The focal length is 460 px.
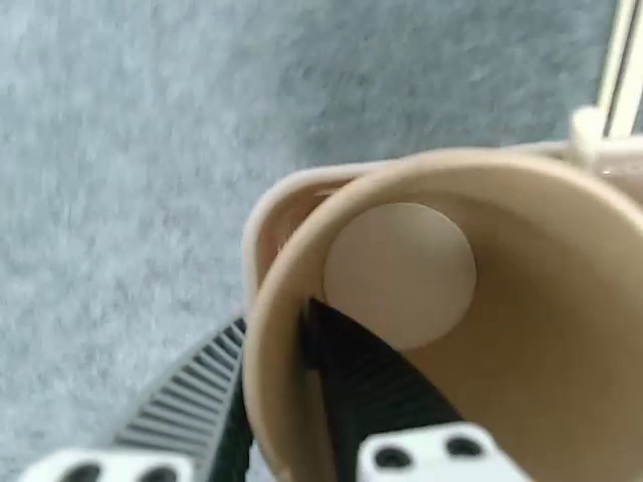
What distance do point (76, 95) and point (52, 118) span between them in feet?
0.057

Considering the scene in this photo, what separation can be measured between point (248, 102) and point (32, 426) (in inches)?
8.68

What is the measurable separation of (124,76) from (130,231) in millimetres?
74

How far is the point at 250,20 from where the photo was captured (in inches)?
8.21

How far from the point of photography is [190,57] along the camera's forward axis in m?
0.212

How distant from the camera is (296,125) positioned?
0.213m

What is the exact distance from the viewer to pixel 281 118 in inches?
8.38

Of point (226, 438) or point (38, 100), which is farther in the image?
point (38, 100)

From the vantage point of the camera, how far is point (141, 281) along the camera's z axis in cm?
23.6

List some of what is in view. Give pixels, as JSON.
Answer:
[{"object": "paper cup", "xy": [542, 331]}]

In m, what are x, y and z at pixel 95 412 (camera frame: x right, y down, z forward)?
(-0.121, 0.100, 0.256)

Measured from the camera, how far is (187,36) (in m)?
0.211

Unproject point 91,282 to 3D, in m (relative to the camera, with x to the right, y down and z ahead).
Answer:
(-0.115, 0.026, 0.239)

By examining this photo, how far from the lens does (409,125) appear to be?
21.2 cm

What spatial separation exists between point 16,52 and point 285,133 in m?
0.136

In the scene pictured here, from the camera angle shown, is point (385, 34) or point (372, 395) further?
point (385, 34)

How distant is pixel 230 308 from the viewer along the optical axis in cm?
23.6
